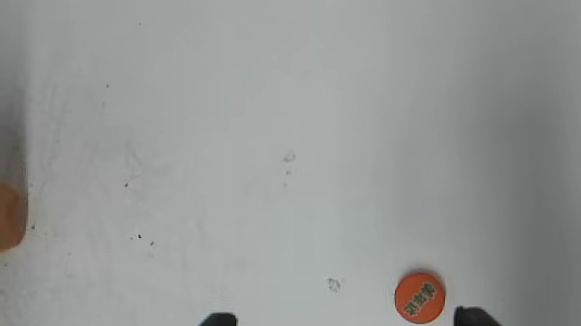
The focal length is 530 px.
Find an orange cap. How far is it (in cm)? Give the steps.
Position in the image: (419, 296)
Edges: (420, 272), (420, 323)
Apparent size = 323 - 272 = 51 px
Real size ≈ 2.9 cm
Depth = focal length · real size / apparent size = 530 · 2.9 / 51 = 30.1 cm
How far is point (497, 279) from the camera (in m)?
0.306
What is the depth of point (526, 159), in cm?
30.2
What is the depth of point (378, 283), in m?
0.319
